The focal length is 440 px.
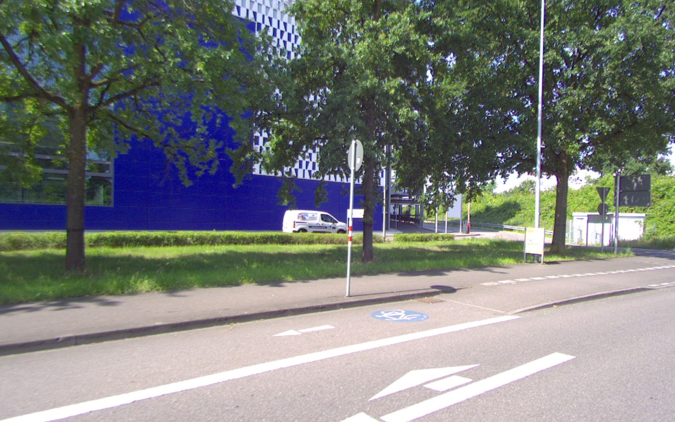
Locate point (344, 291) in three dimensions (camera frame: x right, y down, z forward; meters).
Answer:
(0.15, 1.57, 8.80)

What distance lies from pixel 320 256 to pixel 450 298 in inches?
386

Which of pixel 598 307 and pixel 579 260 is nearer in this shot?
pixel 598 307

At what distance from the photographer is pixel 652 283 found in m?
11.4

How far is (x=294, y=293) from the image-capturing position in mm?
8543

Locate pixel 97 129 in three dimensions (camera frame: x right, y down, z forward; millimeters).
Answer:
(-7859, -2578, 14877)

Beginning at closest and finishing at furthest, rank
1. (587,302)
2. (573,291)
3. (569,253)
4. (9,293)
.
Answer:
(9,293)
(587,302)
(573,291)
(569,253)

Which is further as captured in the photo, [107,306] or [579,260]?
[579,260]

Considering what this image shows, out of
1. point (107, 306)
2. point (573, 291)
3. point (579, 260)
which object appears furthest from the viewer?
point (579, 260)

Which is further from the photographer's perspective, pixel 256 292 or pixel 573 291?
pixel 573 291

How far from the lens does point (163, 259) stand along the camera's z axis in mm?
14588

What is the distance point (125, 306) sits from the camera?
23.4 feet

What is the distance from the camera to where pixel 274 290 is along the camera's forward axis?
28.9ft

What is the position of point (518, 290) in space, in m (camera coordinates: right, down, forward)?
(4.05, 1.69, 9.45)

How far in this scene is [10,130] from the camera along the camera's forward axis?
13205 millimetres

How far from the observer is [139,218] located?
3171 centimetres

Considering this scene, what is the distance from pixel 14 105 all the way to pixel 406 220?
68065 millimetres

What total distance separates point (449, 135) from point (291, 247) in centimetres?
860

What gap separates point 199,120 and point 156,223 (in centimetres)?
2537

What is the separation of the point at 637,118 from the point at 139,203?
30334 mm

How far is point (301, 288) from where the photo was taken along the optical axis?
9.08 metres

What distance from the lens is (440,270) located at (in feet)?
40.3

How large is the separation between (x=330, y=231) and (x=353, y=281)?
58.1 ft
